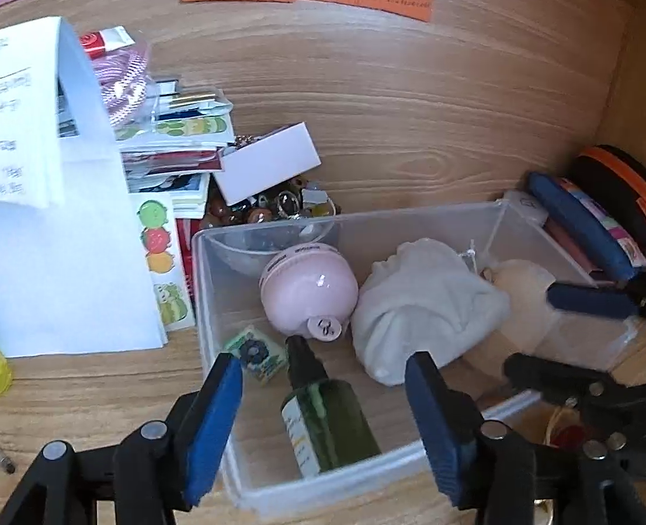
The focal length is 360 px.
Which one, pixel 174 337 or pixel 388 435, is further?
pixel 174 337

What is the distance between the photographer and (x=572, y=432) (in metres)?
0.183

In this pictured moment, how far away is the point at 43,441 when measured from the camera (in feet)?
0.507

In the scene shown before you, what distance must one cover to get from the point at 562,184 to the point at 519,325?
0.280m

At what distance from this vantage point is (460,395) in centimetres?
8.7

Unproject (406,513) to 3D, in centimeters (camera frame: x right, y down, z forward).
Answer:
(4.6, 13.7, 15.8)

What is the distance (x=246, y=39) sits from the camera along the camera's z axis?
0.774 feet

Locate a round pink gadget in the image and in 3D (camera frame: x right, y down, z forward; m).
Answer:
[307, 295], at (-0.009, 0.020, 0.214)

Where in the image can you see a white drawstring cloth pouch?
(424,301)

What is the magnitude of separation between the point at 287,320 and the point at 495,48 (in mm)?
328

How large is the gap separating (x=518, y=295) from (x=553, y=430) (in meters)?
0.104

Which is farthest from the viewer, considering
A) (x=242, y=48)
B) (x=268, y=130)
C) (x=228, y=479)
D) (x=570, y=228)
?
(x=570, y=228)

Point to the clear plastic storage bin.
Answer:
(325,486)

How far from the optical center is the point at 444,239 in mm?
281

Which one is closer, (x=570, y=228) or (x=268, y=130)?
(x=268, y=130)

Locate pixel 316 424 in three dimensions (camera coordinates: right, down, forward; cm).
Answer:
(-0.3, 7.7, 15.8)

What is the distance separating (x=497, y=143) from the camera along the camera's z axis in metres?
0.365

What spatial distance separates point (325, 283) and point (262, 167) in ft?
0.297

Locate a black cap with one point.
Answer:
[306,366]

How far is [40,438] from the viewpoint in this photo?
15.5 centimetres

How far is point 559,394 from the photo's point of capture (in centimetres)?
12.1
